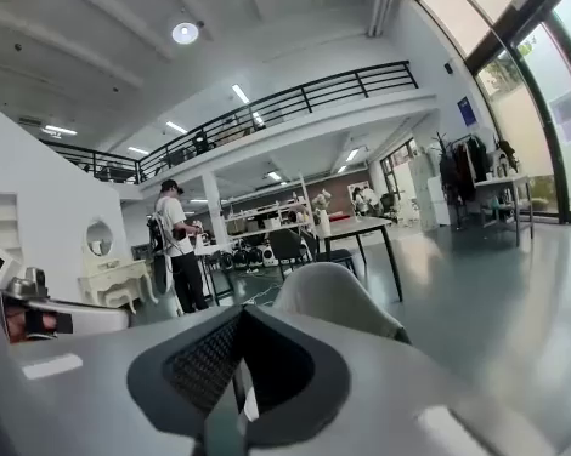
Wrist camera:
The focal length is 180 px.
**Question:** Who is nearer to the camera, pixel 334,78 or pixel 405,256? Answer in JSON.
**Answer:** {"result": "pixel 405,256"}

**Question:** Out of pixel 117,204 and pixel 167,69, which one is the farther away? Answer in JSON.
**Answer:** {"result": "pixel 167,69"}

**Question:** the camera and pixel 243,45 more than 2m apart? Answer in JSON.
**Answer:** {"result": true}

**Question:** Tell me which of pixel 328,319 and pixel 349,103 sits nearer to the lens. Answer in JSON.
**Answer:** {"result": "pixel 328,319"}

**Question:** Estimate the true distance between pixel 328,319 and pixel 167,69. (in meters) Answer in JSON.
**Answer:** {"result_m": 5.50}

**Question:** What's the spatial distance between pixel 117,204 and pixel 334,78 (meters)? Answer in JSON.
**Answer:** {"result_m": 5.09}

